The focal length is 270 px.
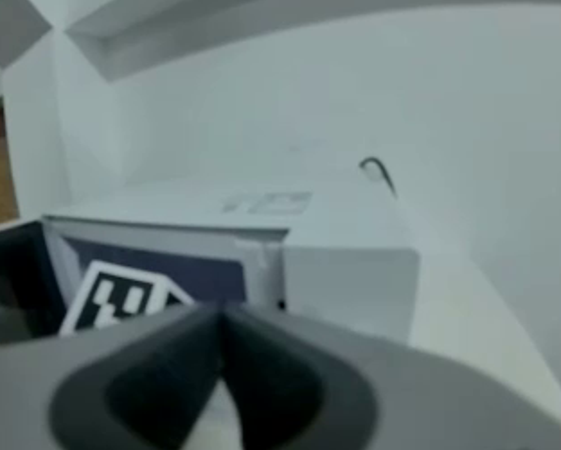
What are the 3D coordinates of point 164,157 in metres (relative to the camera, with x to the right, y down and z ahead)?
(-0.334, -0.192, 0.718)

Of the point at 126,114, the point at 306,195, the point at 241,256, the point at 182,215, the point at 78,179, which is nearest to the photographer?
the point at 241,256

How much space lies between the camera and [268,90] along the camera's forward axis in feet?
1.959

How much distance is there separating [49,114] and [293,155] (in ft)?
2.296

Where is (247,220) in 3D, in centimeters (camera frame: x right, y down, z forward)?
(-2.6, -0.3, 21.6)

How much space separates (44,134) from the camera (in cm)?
57.1

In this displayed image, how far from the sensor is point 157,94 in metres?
0.657

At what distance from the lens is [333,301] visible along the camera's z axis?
0.171m

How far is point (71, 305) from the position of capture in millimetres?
319

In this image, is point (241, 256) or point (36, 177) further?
point (36, 177)

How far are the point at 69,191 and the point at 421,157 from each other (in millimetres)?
903

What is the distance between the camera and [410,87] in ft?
1.751

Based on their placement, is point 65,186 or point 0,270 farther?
point 65,186

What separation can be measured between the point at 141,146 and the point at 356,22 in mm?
679

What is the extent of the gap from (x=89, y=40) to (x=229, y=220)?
85.3cm

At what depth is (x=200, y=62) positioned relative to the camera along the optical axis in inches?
23.76

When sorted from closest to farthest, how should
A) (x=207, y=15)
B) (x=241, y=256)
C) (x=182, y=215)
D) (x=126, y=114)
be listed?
(x=241, y=256)
(x=182, y=215)
(x=207, y=15)
(x=126, y=114)

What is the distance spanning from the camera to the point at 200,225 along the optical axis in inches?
8.58

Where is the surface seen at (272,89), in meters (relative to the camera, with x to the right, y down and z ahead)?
(-0.010, -0.319, 0.594)

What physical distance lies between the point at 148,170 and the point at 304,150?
47.3 centimetres

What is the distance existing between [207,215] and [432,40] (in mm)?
609

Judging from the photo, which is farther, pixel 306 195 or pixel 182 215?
pixel 306 195

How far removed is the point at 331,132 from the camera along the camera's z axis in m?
0.601
